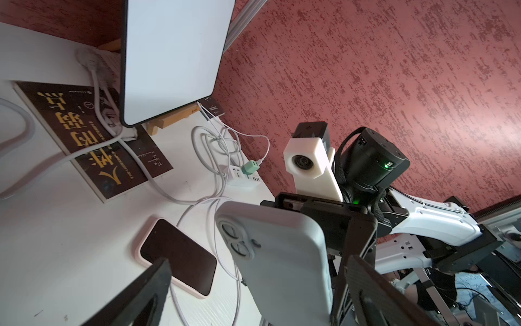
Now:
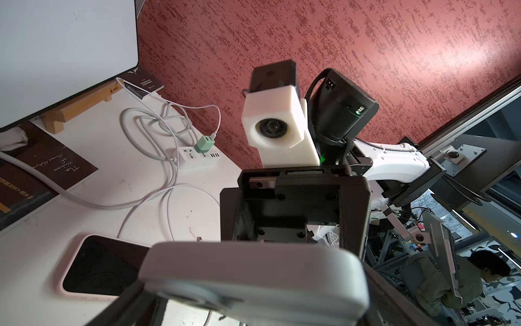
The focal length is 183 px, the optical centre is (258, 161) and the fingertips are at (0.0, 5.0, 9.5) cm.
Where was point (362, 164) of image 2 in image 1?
[396, 213]
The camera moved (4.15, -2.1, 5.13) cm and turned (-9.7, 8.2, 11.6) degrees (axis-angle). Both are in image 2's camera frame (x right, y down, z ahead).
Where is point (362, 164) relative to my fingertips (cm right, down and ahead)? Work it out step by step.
Same point in image 1: (396, 213)
Lens distortion: small, but non-square pixels can throw off triangulation
Estimated depth: about 26.5 cm
Right of the camera = (x - centre x) * depth / focal length = (362 - 258) * 26.5 / 183 = 15.1 cm
Down from the camera = (y - centre y) * depth / focal length = (164 - 161) * 26.5 / 183 = 0.4 cm
From the fingertips = (right, down, depth) - fingertips = (15.1, 0.4, 26.5) - (0.0, 5.0, 9.5) = (15.1, -4.6, 17.0) cm
Between the fingers? no
